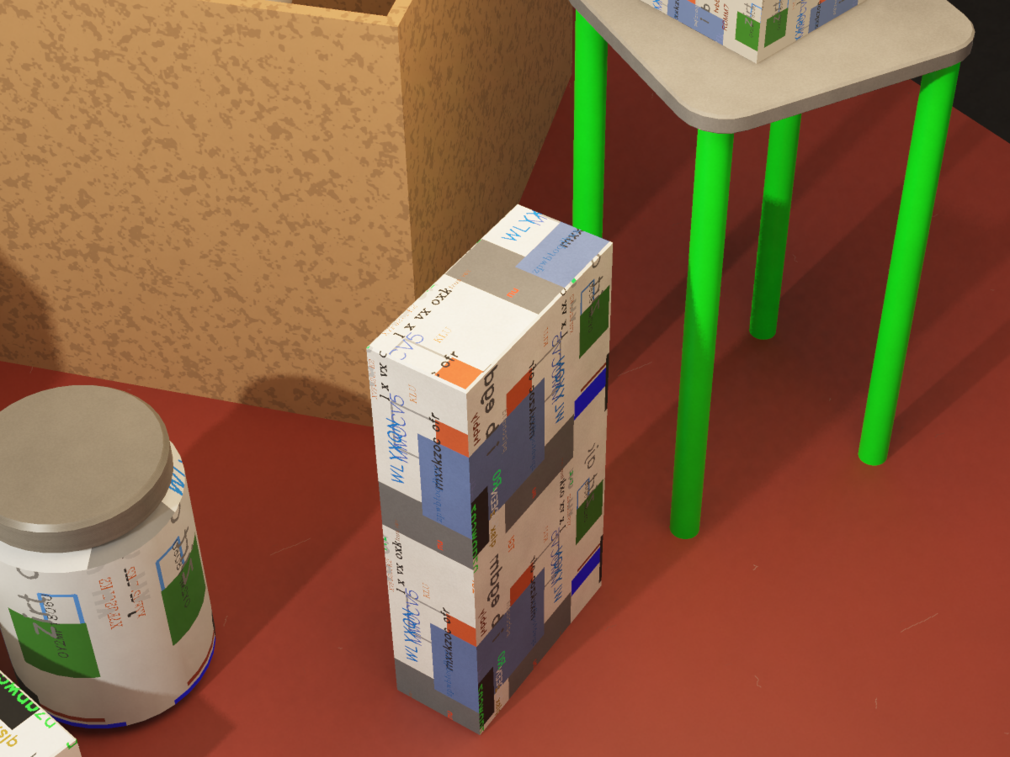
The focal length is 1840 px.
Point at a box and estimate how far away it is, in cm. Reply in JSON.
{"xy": [493, 461], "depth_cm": 63.5}
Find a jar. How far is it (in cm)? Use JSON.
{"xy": [98, 558], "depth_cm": 66.1}
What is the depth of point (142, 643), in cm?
69.8
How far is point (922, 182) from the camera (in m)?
0.72
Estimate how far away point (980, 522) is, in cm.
80.3
